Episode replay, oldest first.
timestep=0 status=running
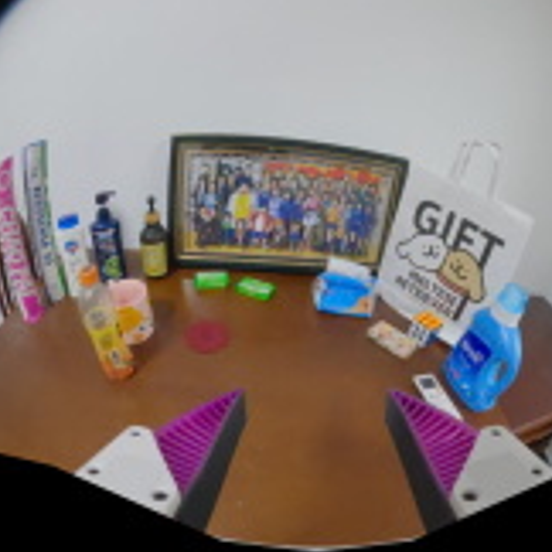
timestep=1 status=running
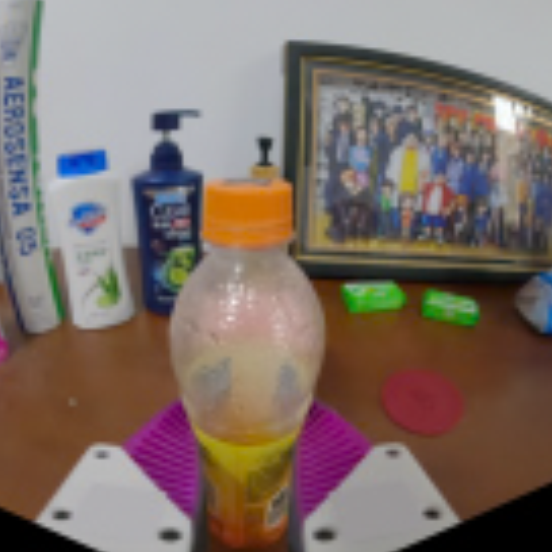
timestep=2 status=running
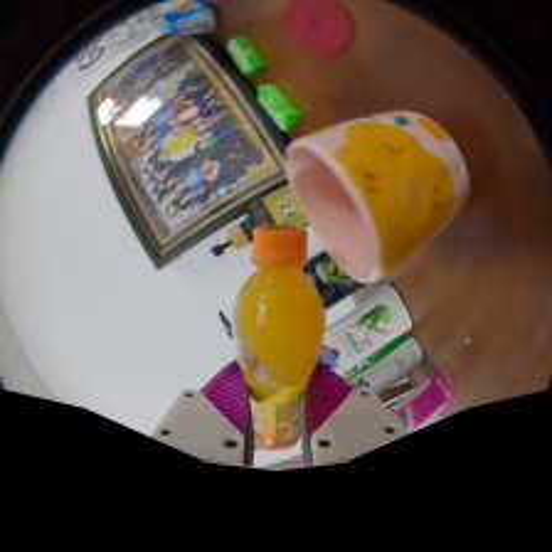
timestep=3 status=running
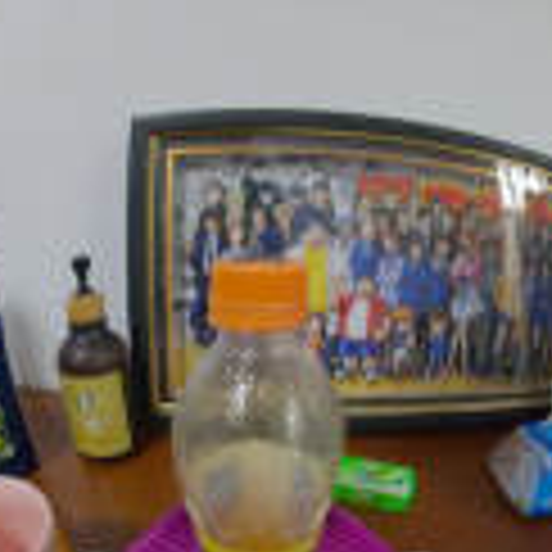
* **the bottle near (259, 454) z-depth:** 8.2cm.
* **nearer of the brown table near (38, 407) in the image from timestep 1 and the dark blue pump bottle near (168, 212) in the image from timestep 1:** The brown table.
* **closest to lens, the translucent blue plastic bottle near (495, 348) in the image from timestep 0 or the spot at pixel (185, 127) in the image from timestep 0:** The translucent blue plastic bottle near (495, 348) in the image from timestep 0.
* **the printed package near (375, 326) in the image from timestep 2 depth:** 27.3cm.
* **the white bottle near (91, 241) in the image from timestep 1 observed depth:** 34.3cm.
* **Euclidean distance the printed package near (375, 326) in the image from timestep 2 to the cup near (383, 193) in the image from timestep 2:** 24.3cm.
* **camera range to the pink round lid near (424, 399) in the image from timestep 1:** 31.6cm.
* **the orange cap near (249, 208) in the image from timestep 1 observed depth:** 8.6cm.
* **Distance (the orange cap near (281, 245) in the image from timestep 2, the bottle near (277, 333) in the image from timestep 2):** 3.7cm.
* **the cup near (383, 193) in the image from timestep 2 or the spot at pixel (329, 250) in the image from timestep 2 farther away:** The spot at pixel (329, 250) in the image from timestep 2.
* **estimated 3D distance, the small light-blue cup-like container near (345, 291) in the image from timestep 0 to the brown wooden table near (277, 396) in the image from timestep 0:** 30.5cm.
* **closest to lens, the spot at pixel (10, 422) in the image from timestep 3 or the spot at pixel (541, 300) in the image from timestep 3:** The spot at pixel (10, 422) in the image from timestep 3.
